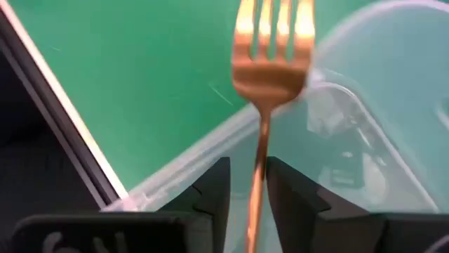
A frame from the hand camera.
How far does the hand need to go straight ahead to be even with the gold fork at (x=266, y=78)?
Approx. 0.7 cm.

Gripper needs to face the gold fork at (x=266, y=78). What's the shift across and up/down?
0.7 cm right, 4.0 cm up.

